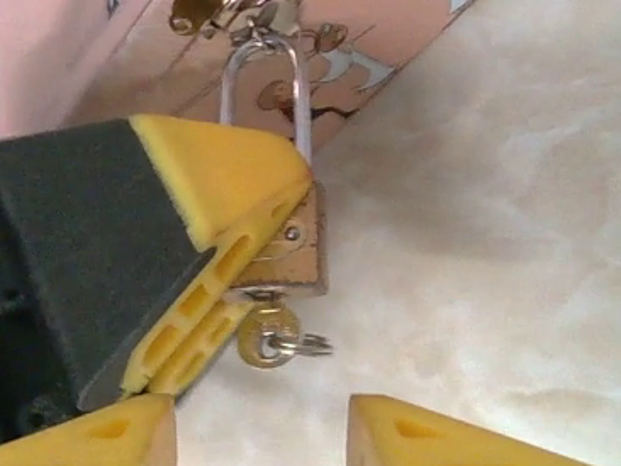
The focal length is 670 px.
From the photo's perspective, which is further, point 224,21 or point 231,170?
point 224,21

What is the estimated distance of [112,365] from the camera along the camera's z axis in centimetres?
12.1

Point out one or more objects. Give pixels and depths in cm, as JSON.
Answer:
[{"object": "key", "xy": [267, 341], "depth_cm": 14.9}, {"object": "brass padlock", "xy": [292, 246], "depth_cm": 15.2}]

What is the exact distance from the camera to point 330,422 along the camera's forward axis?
211 millimetres

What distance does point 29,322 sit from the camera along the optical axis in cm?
13.2

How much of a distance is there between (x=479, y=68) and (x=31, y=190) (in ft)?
0.424

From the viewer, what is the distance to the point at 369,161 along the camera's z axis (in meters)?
0.219

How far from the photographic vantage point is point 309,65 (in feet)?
0.651

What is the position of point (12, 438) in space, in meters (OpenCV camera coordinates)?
(-0.056, 0.038, 0.124)

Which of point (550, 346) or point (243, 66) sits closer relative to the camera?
point (550, 346)

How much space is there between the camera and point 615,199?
160 mm

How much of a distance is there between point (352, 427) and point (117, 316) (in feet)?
0.166

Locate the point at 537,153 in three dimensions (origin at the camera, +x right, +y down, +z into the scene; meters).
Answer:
(0.058, -0.021, 0.177)

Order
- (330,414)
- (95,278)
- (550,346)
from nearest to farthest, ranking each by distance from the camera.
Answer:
(95,278)
(550,346)
(330,414)

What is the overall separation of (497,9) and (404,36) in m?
0.028

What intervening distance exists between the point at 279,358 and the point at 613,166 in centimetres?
9.0

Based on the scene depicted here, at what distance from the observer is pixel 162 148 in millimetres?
132

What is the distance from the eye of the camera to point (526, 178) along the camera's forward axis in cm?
17.8
